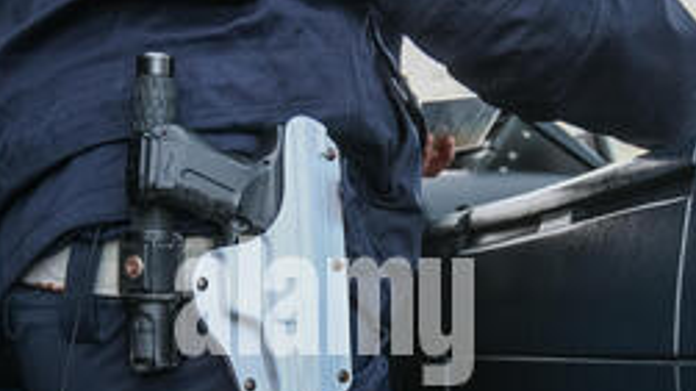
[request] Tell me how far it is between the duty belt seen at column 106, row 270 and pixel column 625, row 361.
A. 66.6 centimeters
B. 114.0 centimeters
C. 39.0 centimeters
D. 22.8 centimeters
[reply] C
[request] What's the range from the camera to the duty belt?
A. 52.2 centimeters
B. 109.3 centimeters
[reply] B
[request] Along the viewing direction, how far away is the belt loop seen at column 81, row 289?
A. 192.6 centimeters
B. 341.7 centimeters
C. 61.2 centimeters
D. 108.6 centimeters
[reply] D
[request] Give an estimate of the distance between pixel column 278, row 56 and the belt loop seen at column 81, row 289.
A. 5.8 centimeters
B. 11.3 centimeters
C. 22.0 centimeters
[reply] C
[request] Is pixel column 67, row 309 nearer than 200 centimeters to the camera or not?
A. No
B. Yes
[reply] B
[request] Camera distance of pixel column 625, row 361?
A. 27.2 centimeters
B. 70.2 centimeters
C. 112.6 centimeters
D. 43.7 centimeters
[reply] C
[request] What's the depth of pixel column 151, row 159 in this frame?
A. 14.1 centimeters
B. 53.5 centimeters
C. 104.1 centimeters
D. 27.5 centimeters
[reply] C
